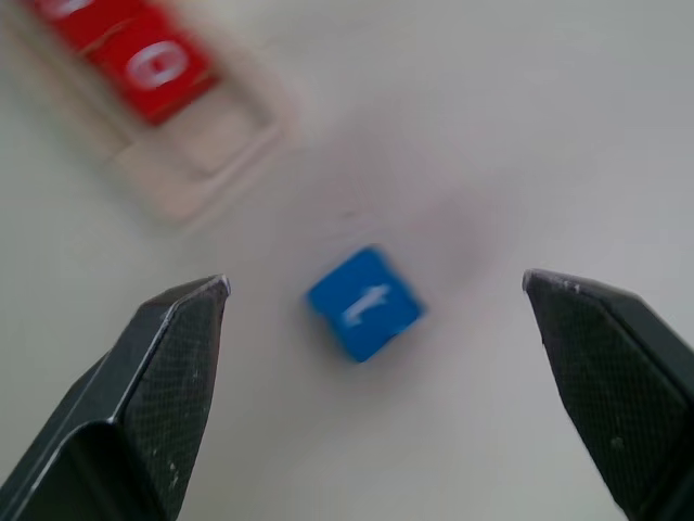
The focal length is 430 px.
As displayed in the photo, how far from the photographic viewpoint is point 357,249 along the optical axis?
15.5 cm

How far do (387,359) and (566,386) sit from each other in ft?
0.22

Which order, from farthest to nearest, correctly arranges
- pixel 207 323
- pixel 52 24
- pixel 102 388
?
pixel 52 24
pixel 207 323
pixel 102 388

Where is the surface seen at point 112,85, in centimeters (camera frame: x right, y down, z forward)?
(-8.3, -6.3, 15.2)

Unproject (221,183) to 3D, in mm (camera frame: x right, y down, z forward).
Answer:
(-45, -28, 160)

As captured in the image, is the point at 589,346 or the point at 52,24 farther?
the point at 52,24

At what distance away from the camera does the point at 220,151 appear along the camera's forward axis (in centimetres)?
16.0

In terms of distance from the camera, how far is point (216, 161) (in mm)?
159

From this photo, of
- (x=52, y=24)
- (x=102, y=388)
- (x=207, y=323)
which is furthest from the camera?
(x=52, y=24)

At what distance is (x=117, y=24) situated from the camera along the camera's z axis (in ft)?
0.49

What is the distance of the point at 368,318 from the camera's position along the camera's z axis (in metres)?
0.15

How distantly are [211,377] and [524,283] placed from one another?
77 millimetres

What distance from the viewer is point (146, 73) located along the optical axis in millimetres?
152

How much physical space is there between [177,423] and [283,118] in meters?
0.12

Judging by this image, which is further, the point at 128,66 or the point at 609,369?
the point at 128,66

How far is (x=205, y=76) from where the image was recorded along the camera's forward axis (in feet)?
0.52

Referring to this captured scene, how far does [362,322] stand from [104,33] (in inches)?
5.38

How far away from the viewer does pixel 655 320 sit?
0.222 feet

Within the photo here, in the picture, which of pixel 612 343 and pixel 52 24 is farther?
pixel 52 24

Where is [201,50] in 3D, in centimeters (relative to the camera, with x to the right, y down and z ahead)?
(-5.2, -7.8, 15.8)

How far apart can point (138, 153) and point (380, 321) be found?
106 mm

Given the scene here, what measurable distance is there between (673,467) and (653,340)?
18 millimetres

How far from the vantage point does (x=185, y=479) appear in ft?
0.23
